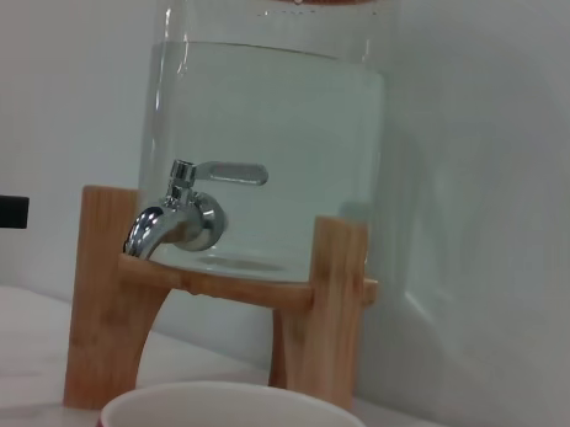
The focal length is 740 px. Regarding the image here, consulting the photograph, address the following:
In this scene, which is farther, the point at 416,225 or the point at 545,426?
the point at 416,225

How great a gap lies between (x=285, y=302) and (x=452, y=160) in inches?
7.50

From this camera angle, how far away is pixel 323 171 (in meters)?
0.43

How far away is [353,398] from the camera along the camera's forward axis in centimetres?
58.5

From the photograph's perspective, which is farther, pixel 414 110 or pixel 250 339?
pixel 250 339

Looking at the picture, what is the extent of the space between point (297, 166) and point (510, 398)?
0.23 meters

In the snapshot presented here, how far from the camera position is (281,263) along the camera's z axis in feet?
1.40

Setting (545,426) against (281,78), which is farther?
(545,426)

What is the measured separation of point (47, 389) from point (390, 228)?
271 mm

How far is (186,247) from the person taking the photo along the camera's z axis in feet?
1.38

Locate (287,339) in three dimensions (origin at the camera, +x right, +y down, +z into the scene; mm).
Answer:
(1, 74, 439)

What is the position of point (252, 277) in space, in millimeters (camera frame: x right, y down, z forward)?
(-18, 36, 423)

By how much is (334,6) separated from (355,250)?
0.481 feet

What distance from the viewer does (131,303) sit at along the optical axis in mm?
482

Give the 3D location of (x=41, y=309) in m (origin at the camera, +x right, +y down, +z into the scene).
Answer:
(-0.255, 0.101, 0.797)

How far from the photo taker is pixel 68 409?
48.6cm

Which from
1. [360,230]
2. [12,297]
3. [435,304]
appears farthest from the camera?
[12,297]

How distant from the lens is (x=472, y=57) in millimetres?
520

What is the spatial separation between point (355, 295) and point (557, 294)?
0.16 metres

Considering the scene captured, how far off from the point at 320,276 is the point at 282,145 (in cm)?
7.8

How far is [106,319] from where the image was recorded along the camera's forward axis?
0.48 metres

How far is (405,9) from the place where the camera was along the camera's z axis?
1.820 feet

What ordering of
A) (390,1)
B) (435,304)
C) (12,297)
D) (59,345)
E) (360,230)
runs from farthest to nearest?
(12,297)
(59,345)
(435,304)
(390,1)
(360,230)
